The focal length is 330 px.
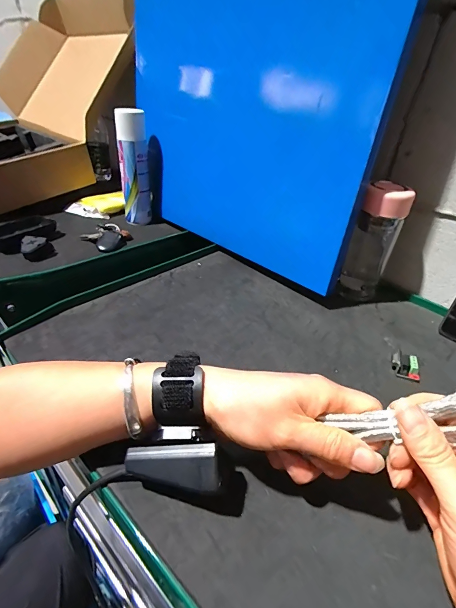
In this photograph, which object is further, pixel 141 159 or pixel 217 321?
pixel 141 159

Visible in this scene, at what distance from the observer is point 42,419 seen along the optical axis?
0.752ft

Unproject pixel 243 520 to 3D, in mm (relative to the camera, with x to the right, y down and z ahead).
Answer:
(11, 154, 236)

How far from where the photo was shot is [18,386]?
242mm

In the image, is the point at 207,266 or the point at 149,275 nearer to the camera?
the point at 149,275

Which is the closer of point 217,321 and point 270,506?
point 270,506

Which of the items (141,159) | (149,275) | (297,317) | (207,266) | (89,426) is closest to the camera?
(89,426)

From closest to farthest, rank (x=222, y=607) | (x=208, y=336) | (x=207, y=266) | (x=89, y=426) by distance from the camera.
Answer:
(x=222, y=607) < (x=89, y=426) < (x=208, y=336) < (x=207, y=266)

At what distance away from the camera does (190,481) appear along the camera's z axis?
0.731 feet

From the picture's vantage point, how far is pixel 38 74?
2.988 ft

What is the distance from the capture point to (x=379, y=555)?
22.6 centimetres

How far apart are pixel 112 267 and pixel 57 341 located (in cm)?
22.0

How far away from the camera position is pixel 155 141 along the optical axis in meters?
0.636

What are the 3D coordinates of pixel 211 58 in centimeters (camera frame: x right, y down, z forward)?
(-3.8, -56.5, 76.5)

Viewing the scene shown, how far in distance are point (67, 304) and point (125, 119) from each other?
0.359 m

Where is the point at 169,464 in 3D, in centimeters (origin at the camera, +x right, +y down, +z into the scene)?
(-4.0, 11.0, 22.8)

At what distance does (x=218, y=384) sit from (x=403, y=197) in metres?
0.335

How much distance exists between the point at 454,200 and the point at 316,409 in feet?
1.233

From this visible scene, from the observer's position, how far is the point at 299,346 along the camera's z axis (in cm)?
40.2

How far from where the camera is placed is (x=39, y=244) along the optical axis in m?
0.526

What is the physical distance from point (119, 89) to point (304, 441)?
2.618 feet

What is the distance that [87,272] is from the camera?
0.540 metres

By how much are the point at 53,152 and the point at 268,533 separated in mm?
765
